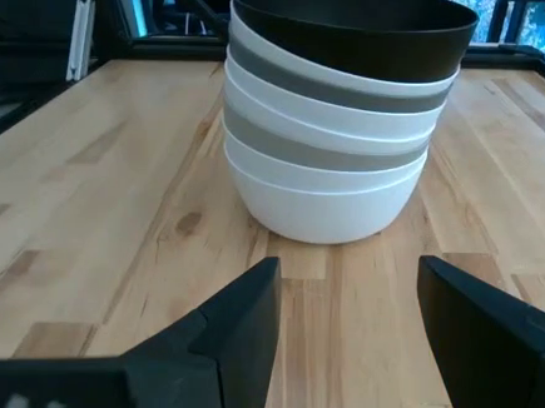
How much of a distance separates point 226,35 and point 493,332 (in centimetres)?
70.2

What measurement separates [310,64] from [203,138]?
0.270m

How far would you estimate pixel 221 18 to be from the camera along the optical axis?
681 mm

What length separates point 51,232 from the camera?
1.102 feet

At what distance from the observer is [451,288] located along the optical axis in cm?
8.0

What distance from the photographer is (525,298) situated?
0.255 metres

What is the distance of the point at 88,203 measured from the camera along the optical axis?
1.205 ft

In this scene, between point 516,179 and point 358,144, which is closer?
point 358,144

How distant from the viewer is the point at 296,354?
0.233 meters

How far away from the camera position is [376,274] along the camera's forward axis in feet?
0.920

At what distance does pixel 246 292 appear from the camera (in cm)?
8.3

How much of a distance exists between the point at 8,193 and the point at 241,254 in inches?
9.07

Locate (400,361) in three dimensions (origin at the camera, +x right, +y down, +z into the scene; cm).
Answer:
(7.3, 9.0, 22.4)

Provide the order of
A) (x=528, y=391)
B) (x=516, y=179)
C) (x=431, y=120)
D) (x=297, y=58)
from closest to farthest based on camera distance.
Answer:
1. (x=528, y=391)
2. (x=297, y=58)
3. (x=431, y=120)
4. (x=516, y=179)

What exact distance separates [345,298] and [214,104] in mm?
367

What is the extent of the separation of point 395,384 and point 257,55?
199 millimetres

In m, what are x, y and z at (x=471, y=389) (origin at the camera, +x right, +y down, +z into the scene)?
(0.038, 0.036, 0.074)

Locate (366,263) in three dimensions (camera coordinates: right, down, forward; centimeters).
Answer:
(6.9, 4.3, 29.0)

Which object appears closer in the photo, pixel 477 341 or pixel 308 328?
pixel 477 341

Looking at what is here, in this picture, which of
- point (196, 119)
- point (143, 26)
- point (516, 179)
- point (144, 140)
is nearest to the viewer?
point (516, 179)

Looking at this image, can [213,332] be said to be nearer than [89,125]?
Yes

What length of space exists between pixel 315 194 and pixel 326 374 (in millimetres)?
109

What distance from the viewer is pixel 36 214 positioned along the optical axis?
0.356 m
